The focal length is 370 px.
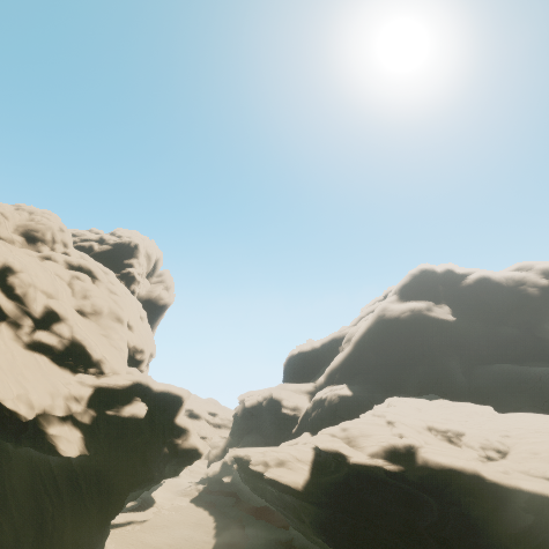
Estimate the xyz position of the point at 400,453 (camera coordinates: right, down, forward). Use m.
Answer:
(10.69, 15.56, 33.02)

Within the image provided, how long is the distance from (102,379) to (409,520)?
27.1 m

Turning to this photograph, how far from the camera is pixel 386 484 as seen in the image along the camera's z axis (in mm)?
32530

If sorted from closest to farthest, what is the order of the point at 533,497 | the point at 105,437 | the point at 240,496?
the point at 105,437, the point at 533,497, the point at 240,496

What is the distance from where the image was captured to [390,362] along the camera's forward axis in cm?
6917

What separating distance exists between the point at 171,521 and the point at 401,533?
37.0 metres

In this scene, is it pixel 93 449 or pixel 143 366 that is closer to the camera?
pixel 93 449

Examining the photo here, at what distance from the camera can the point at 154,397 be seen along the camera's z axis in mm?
27945

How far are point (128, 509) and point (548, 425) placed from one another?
180ft

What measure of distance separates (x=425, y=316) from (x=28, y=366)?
209 ft

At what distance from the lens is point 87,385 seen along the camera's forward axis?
1014 inches

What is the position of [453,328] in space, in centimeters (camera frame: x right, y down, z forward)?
(3136, 981, 6920)

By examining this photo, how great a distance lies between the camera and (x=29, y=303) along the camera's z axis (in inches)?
1138

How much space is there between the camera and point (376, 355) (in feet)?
233

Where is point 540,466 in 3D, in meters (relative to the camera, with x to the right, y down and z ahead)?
(20.48, 15.02, 30.87)

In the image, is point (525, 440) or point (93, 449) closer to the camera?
point (93, 449)

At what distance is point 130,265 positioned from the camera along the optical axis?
197 feet

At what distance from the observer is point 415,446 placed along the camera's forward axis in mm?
33274

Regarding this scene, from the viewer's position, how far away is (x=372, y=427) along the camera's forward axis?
121 feet

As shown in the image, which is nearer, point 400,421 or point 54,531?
point 54,531

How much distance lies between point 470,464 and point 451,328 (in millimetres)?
41238

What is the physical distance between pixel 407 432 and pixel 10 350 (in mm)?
33771

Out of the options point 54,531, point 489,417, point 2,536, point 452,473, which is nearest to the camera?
point 2,536
